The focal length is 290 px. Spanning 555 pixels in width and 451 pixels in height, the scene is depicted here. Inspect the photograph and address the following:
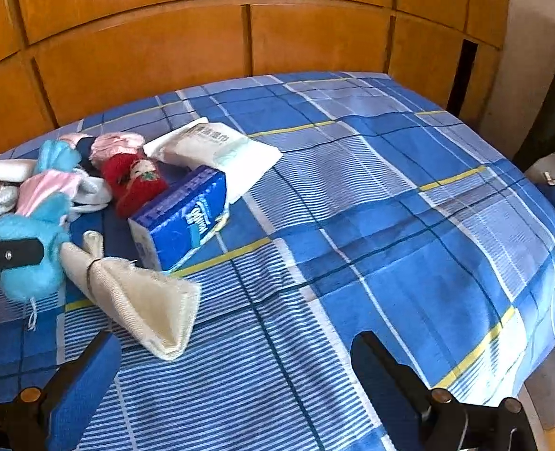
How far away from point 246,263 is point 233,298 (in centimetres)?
3.1

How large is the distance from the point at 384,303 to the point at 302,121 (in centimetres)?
27.1

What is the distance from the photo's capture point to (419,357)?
0.528ft

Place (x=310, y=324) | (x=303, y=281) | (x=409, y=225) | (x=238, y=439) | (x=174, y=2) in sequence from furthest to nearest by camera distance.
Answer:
(x=174, y=2) > (x=409, y=225) > (x=303, y=281) > (x=310, y=324) > (x=238, y=439)

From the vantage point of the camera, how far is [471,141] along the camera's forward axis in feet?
1.31

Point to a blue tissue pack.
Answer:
(180,219)

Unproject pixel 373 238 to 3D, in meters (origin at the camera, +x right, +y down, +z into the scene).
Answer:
(0.079, 0.010, 0.231)

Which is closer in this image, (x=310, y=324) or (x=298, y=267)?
(x=310, y=324)

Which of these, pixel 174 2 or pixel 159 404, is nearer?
pixel 159 404

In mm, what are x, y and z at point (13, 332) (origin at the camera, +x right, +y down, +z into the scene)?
(-198, 79, 143)

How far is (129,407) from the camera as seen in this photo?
0.13 meters

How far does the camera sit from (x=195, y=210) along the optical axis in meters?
0.19

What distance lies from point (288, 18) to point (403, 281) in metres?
0.53

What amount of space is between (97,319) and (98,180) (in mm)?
135

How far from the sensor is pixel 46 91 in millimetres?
347

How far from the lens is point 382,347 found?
0.09 meters

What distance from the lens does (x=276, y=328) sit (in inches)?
6.76

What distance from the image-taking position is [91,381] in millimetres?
70
